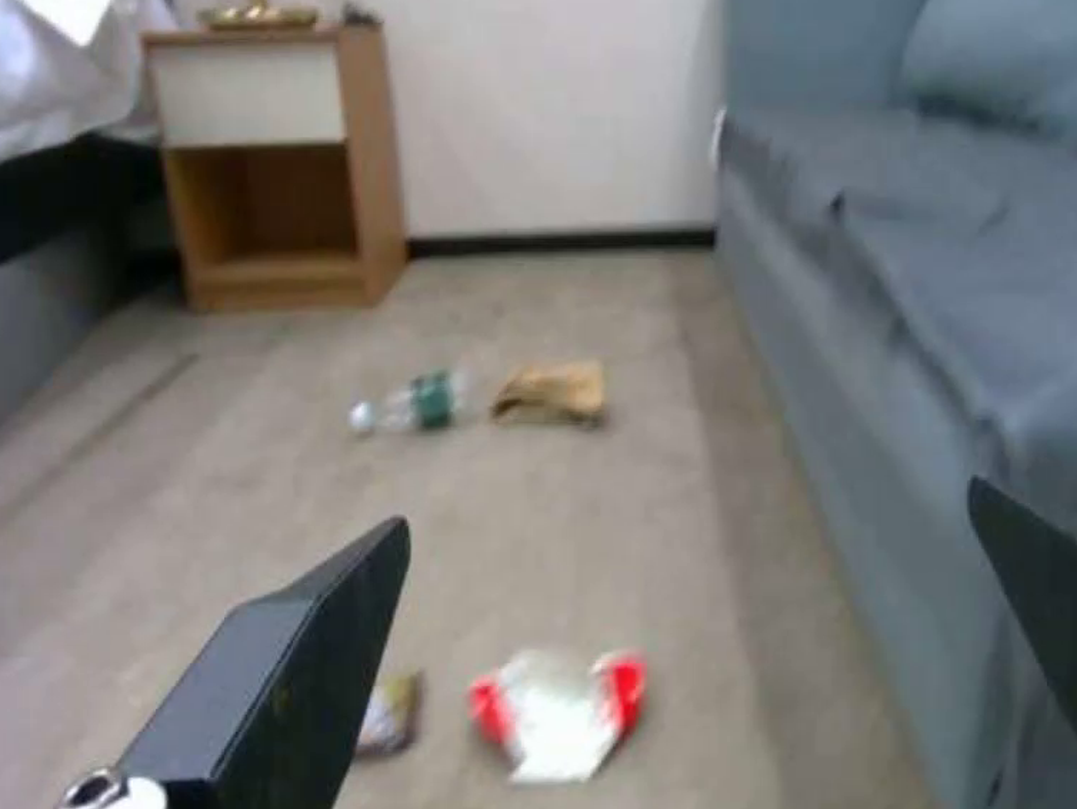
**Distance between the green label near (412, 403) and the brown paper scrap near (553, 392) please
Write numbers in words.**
twenty-two centimetres

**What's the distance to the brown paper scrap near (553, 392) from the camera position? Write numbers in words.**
one hundred eleven centimetres

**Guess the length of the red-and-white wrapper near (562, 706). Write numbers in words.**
fifteen centimetres

